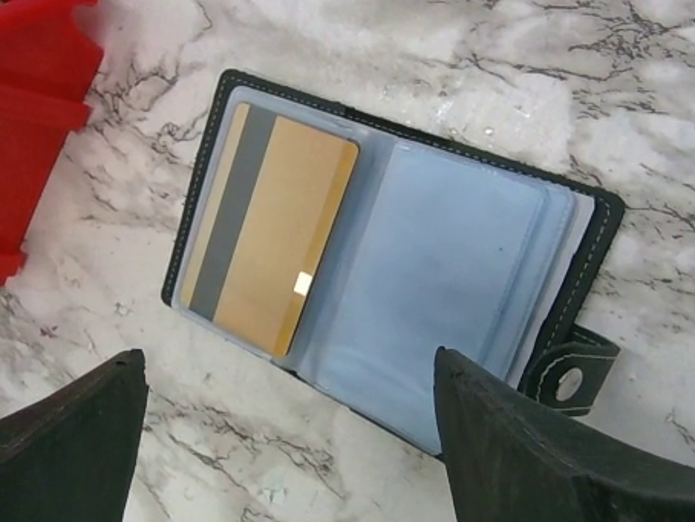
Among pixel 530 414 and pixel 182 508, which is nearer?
pixel 530 414

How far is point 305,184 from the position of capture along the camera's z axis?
0.720 feet

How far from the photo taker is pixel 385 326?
211 mm

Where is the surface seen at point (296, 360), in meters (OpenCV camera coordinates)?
(-0.020, 0.038, 0.229)

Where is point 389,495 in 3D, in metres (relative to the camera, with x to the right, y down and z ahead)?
(0.016, 0.088, 0.224)

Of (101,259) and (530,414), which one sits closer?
(530,414)

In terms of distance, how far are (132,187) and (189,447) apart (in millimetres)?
124

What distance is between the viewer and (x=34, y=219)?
310mm

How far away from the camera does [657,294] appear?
0.184 m

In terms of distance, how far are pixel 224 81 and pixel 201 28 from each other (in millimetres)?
32

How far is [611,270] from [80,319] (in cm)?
24.4

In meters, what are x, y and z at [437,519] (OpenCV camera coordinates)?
(0.032, 0.094, 0.216)

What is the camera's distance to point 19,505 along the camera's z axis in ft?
0.267

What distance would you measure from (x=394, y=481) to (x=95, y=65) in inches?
9.10

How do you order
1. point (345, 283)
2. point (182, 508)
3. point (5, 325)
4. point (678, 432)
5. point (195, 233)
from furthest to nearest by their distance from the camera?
point (5, 325) → point (182, 508) → point (195, 233) → point (345, 283) → point (678, 432)

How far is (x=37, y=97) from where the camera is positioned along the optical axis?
0.839ft

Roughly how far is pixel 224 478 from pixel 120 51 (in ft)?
0.664

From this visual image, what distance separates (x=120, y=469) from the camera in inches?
4.87

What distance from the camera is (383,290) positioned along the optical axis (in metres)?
0.211

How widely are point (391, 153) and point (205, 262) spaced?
0.285 ft

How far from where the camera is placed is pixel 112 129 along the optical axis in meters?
0.282

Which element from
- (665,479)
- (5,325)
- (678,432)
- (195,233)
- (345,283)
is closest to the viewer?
(665,479)

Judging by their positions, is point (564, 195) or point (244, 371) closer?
point (564, 195)
